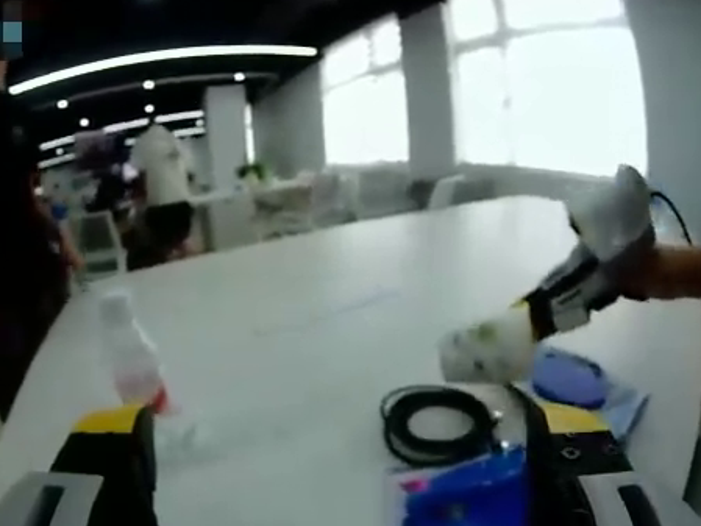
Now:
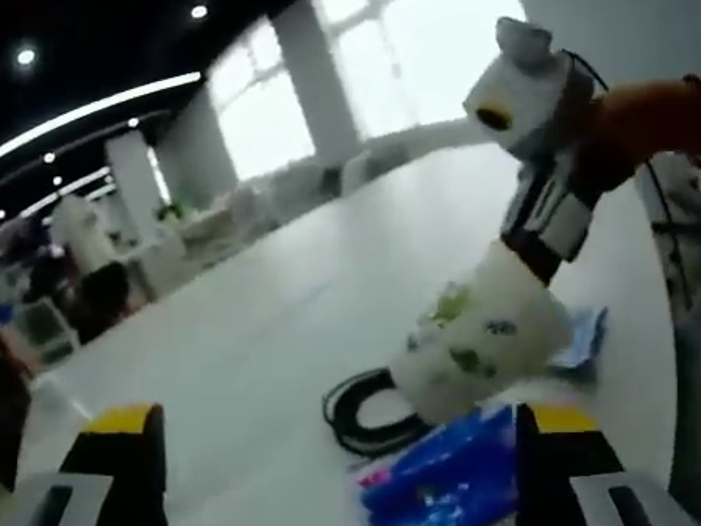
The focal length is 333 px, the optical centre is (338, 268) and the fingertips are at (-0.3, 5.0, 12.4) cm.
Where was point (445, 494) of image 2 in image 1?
[475, 516]
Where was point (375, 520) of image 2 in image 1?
[402, 525]
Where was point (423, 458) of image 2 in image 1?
[464, 479]
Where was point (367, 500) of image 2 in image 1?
[399, 504]
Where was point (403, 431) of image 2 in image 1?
[450, 449]
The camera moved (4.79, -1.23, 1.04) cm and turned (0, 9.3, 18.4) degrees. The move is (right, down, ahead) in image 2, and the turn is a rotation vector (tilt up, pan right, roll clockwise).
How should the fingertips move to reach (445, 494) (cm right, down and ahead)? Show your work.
Same point in image 1: (475, 516)
Lens distortion: too large to triangulate
Depth by eye ~ 18.9 cm
Right of the camera ~ 7.7 cm
Down from the camera ~ 16.2 cm
From the fingertips = (right, down, depth) - fingertips = (7.7, 16.2, 18.9) - (-0.3, 5.0, 12.4) = (8.0, 11.2, 6.5) cm
Between the fingers? no
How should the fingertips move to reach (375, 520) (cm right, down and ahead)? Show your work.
Same point in image 1: (402, 525)
Lens distortion: too large to triangulate
Depth by eye ~ 18.4 cm
Right of the camera ~ 2.6 cm
Down from the camera ~ 17.8 cm
From the fingertips = (right, down, depth) - fingertips = (2.6, 17.8, 18.4) - (-0.3, 5.0, 12.4) = (2.9, 12.8, 6.0) cm
Between the fingers? no
